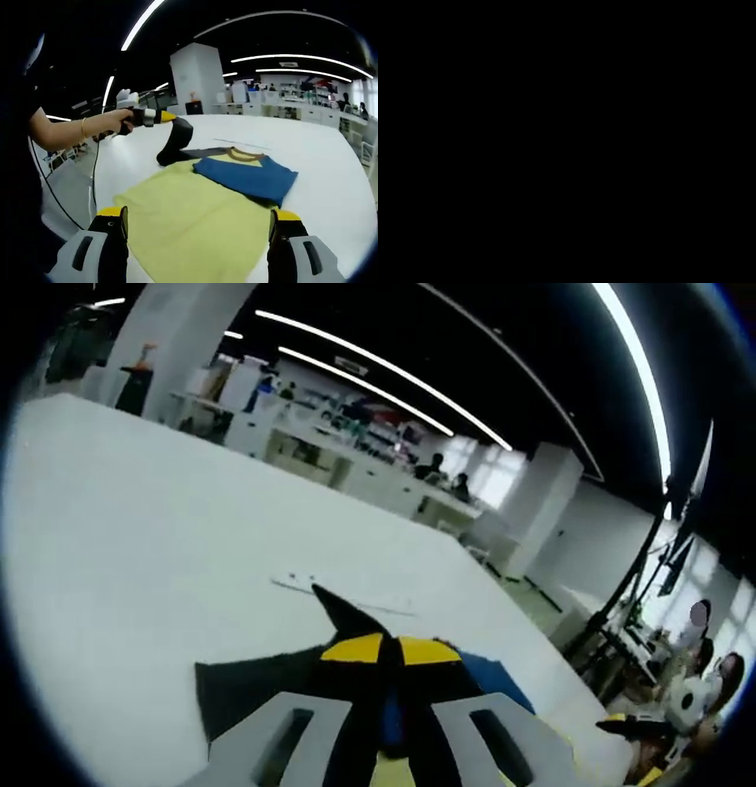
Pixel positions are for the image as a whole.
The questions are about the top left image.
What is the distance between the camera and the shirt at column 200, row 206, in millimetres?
Roughly 249 millimetres from the viewpoint.
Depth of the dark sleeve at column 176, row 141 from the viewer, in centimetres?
Roughly 40.9 centimetres from the viewpoint.
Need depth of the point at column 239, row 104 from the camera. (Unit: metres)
It's about 2.319 metres away.
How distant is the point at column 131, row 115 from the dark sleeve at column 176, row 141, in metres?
About 0.171 metres, straight-line.
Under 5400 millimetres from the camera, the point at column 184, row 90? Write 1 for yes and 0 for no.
1
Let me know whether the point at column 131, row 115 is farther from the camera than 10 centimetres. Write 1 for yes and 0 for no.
1
